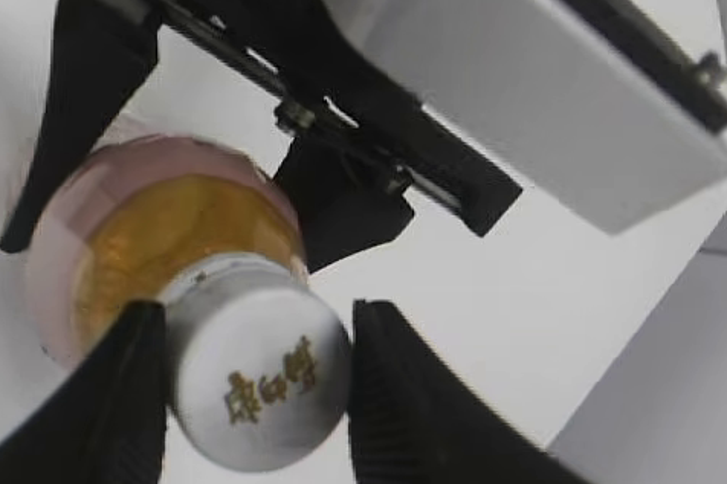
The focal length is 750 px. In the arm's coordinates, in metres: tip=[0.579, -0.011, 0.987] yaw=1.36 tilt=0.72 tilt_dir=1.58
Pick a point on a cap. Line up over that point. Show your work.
Cap: pixel (260, 380)
Spot straight below the gripper: (262, 364)
Offset right in the image ≈ -0.003 m
Offset up in the image ≈ -0.002 m
Image right, in the arm's axes = (cos(yaw), sin(yaw)) = (cos(1.36), sin(1.36)) = (0.209, 0.978)
Image up, in the arm's axes = (-sin(yaw), cos(yaw)) = (-0.978, 0.209)
Move = offset right * image right + offset up * image up = -0.003 * (0.209, 0.978) + (-0.002) * (-0.978, 0.209) = (0.001, -0.003) m
Target = tip + move = (0.579, -0.011) + (0.001, -0.003) = (0.580, -0.014) m
Length of the move = sqrt(0.001^2 + (-0.003)^2) = 0.003 m
Lined up to begin with (within 0.02 m)? 0.003 < 0.02, so yes
